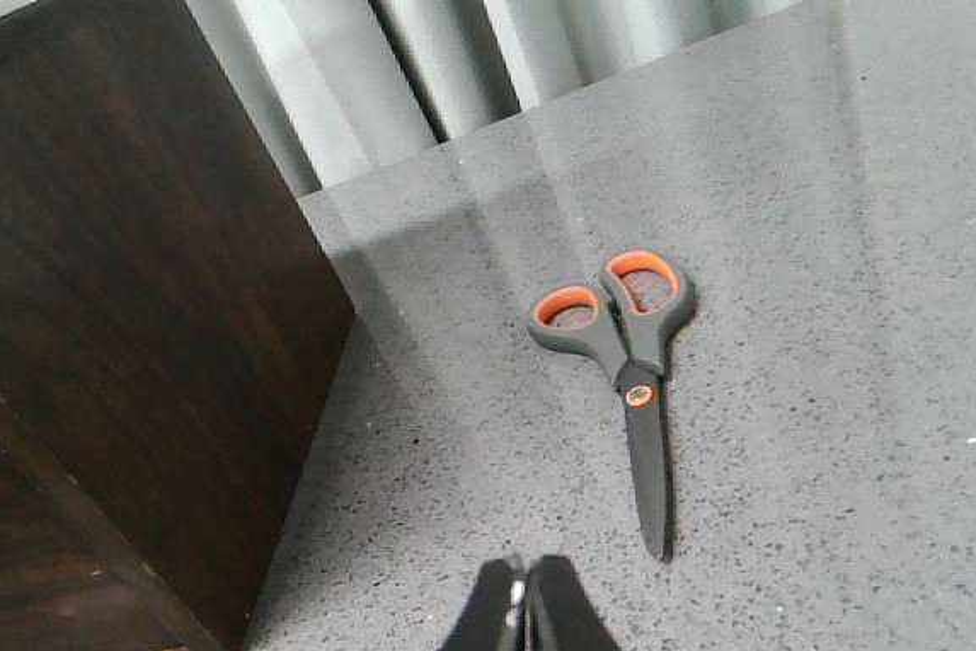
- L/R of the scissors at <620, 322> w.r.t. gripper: right
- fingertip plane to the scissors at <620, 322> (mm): 281
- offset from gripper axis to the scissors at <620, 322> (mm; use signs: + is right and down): 50, 37
